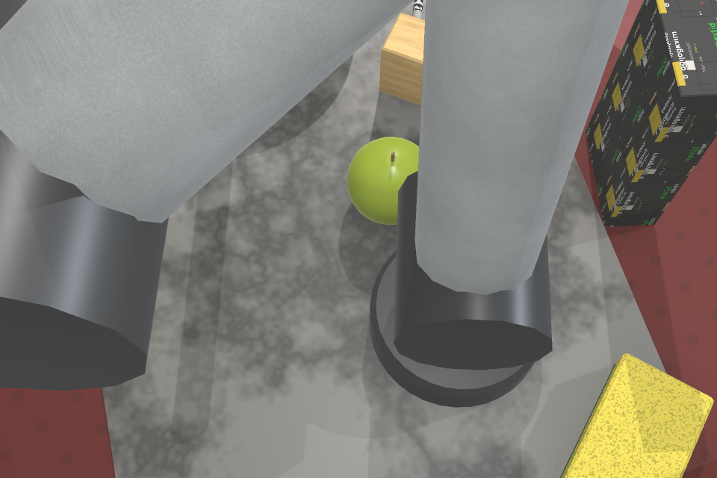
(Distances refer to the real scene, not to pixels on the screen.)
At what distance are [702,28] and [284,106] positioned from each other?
380 millimetres

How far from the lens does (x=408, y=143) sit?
2.106 feet

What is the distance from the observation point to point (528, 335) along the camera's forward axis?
505mm

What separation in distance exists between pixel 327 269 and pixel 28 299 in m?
0.44

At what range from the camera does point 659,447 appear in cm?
58.0

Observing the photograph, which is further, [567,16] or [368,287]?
[368,287]

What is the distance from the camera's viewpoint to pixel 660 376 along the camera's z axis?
1.967 feet

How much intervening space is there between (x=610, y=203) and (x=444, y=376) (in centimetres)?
18.7

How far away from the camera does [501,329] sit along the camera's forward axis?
1.633 ft

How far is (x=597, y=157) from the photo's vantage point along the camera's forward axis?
68.4cm

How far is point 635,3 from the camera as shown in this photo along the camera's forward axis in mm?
1950

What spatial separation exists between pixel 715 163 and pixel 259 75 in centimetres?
56.1

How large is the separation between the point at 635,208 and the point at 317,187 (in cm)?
23.6

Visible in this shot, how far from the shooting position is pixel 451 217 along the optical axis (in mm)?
423

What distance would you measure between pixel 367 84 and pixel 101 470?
35.5 cm

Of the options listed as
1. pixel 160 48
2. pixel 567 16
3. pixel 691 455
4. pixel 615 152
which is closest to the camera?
pixel 160 48

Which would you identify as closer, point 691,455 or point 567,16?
point 567,16

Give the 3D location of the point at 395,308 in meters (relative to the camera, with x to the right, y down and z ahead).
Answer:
(0.022, 0.041, 0.533)

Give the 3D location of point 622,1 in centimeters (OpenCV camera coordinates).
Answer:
(8.6, -7.7, 29.2)

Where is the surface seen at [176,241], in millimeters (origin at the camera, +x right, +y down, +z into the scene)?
(-135, 2, 667)

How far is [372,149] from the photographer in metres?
0.64

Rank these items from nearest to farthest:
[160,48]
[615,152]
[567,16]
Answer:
[160,48], [567,16], [615,152]

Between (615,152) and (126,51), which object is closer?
(126,51)
